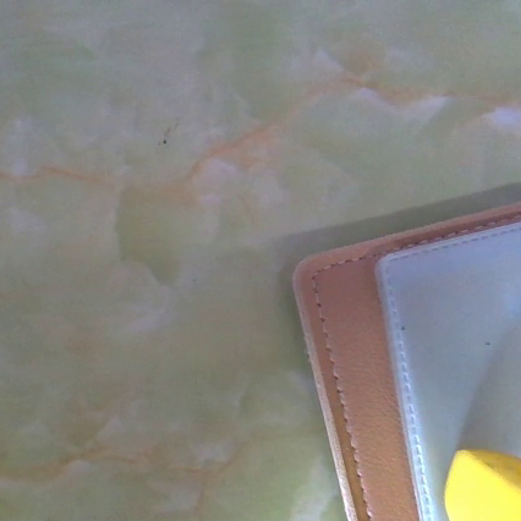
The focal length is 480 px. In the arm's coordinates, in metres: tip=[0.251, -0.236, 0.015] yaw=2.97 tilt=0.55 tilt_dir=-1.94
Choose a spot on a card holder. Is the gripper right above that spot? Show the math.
Card holder: pixel (488, 314)
Where the gripper would land: (205, 438)
Offset right in the picture ≈ 0.057 m
Offset up in the picture ≈ 0.026 m
Picture right, in the arm's axes = (cos(yaw), sin(yaw)) = (cos(2.97), sin(2.97)) = (-0.985, 0.171)
Picture up, in the arm's axes = (-sin(yaw), cos(yaw)) = (-0.171, -0.985)
Move = offset right × picture right + offset up × picture up = 0.057 × (-0.985, 0.171) + 0.026 × (-0.171, -0.985) = (-0.061, -0.016) m
Goal = tip + move = (0.251, -0.236) + (-0.061, -0.016) = (0.190, -0.252) m
Distance to move = √((-0.061)² + (-0.016)²) = 0.063 m
Lined up (within 0.02 m)? 0.063 ≥ 0.02, so no
